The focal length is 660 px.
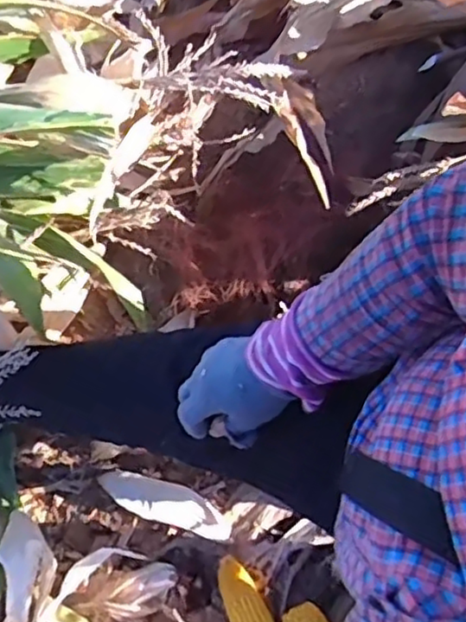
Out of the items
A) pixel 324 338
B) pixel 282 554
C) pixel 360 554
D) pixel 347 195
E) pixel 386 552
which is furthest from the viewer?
pixel 347 195

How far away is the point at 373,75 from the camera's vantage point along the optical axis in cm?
106.7

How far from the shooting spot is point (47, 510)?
0.95 m

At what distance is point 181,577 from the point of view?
0.88m

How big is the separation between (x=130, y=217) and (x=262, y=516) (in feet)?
1.47

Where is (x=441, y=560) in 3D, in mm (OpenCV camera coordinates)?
(116, 136, 381)

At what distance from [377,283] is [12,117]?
482 mm

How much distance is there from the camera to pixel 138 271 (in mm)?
978

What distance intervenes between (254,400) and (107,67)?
1.937 ft

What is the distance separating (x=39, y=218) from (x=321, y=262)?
41.8 centimetres

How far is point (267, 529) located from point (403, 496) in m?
0.53

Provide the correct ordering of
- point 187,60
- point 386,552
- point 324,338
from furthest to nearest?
point 187,60
point 324,338
point 386,552

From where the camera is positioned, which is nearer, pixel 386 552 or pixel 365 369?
pixel 386 552

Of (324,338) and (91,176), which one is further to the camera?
(91,176)

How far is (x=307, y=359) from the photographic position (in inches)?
22.43

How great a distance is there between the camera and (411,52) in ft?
3.49

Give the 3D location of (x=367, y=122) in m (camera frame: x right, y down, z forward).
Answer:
(0.230, -0.322, 1.086)

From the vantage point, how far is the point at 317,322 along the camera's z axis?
0.56 meters

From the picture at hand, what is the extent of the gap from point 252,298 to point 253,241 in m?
0.08

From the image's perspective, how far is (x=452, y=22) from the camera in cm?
103.6

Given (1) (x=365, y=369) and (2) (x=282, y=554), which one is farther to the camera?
(2) (x=282, y=554)

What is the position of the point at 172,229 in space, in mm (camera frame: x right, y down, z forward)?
(-87, -120, 942)

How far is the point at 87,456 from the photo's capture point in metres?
0.99
